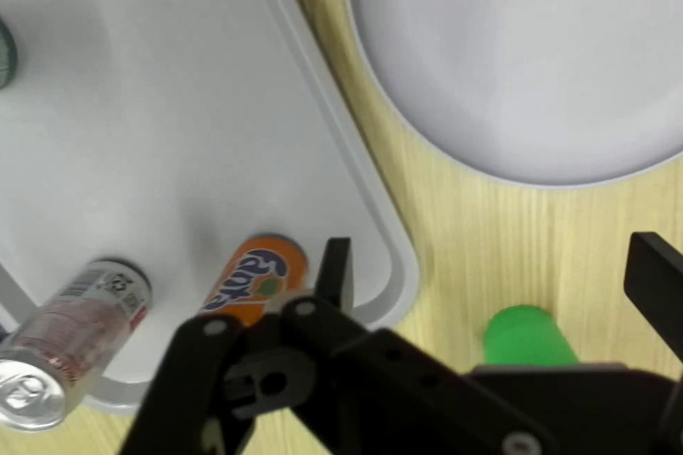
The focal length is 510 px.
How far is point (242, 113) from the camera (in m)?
0.325
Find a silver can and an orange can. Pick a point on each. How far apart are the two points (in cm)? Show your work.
Silver can: pixel (70, 344), depth ≈ 29.7 cm
Orange can: pixel (256, 279), depth ≈ 30.6 cm
Difference in the image plane ≈ 11.2 cm
Depth difference = 30.6 − 29.7 = 0.9 cm
Straight-line distance = √(difference in the image plane² + depth difference²) = √(11.2² + 0.9²) = 11.2 cm
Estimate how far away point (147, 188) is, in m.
0.348
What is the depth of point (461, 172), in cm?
34.3
